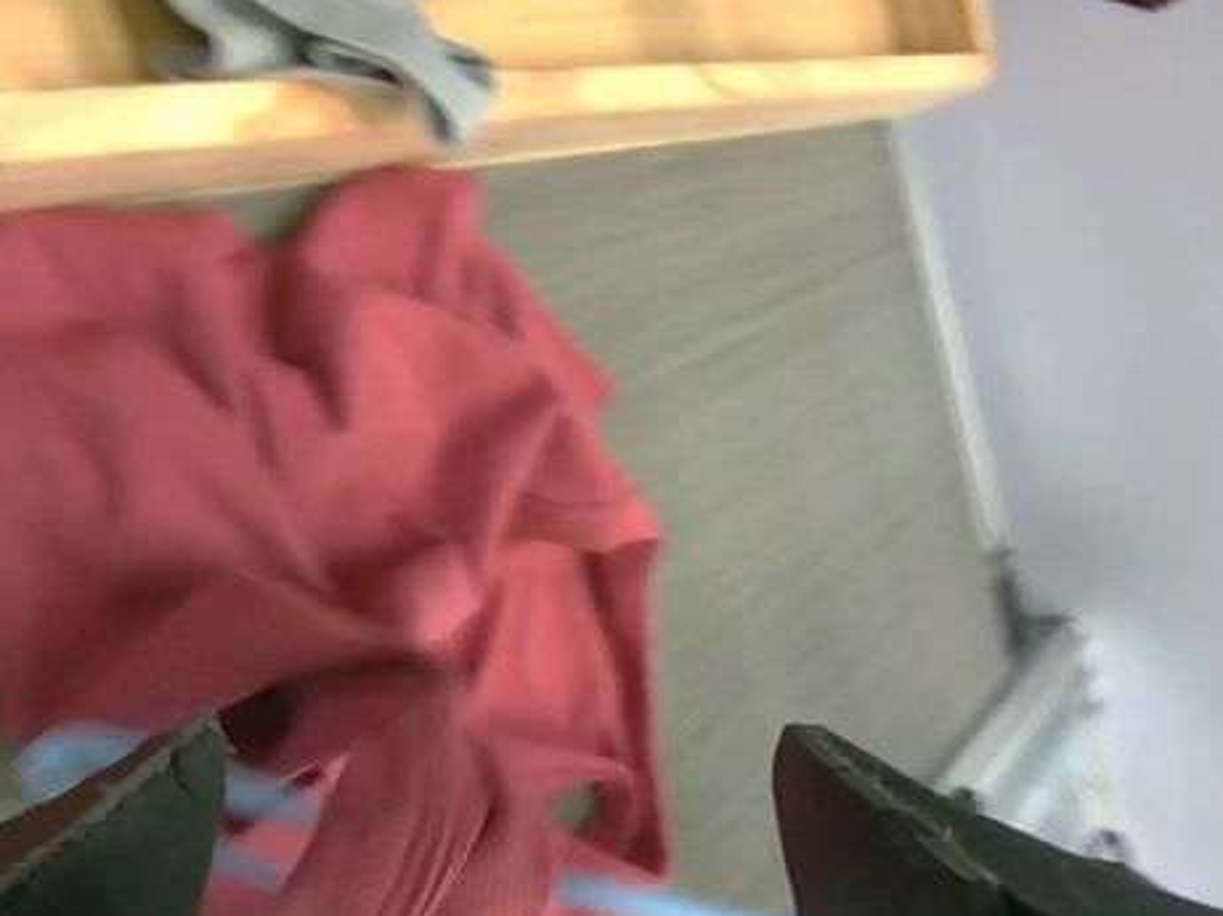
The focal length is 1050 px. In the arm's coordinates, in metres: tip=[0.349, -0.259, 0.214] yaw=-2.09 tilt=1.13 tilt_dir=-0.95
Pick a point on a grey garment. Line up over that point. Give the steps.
Grey garment: at (327, 25)
Going straight down, the gripper lands at: (103, 725)
Offset right in the image ≈ 0.041 m
Offset up in the image ≈ 0.192 m
Image right, in the arm's axes = (cos(yaw), sin(yaw)) = (cos(-2.09), sin(-2.09)) = (-0.496, -0.868)
Image up, in the arm's axes = (-sin(yaw), cos(yaw)) = (0.868, -0.496)
Move = offset right × image right + offset up × image up = 0.041 × (-0.496, -0.868) + 0.192 × (0.868, -0.496) = (0.146, -0.131) m
New position = tip + move = (0.349, -0.259) + (0.146, -0.131) = (0.495, -0.390) m
Distance to move = √(0.146² + (-0.131)²) = 0.196 m
Lined up before the move (within 0.02 m)? 0.196 ≥ 0.02, so no
